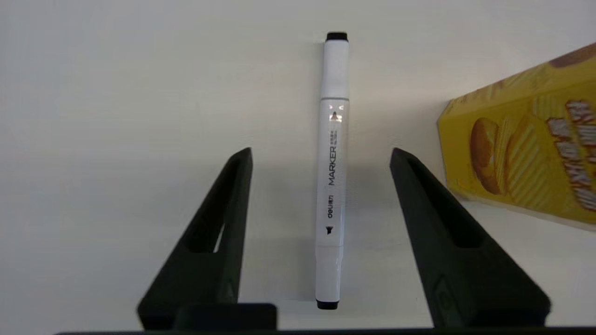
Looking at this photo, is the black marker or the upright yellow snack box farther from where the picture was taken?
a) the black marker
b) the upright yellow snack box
a)
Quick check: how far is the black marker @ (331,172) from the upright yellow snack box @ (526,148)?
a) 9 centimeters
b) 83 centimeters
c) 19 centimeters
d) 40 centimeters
a)
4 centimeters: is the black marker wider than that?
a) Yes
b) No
b)
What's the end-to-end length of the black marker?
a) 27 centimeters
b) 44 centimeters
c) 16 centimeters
c)
